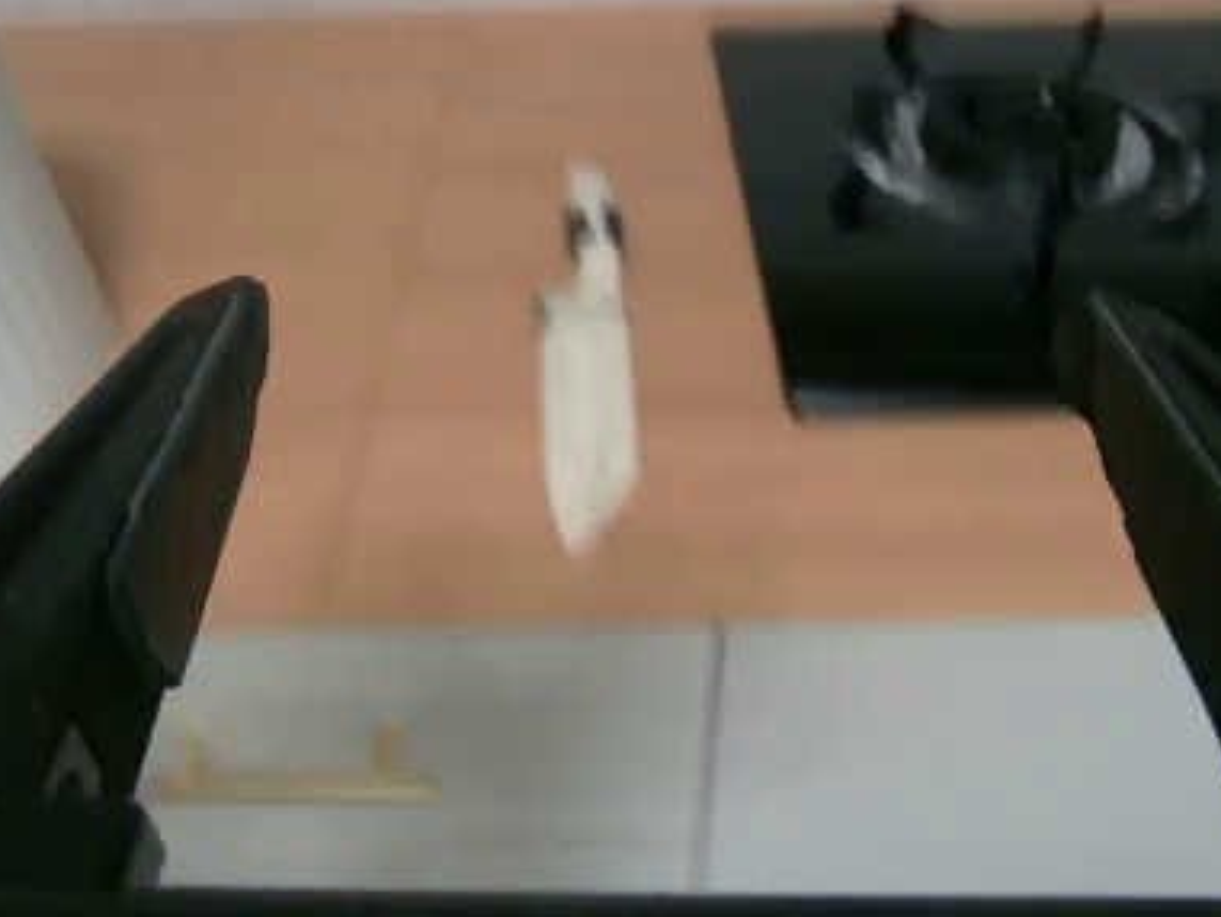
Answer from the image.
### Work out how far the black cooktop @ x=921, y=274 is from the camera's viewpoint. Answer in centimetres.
Around 54.2 centimetres

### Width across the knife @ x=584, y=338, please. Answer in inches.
Around 1.6 inches

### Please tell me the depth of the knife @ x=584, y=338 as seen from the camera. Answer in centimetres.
Around 48.9 centimetres

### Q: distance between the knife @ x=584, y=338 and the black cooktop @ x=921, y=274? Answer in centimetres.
Around 18.5 centimetres

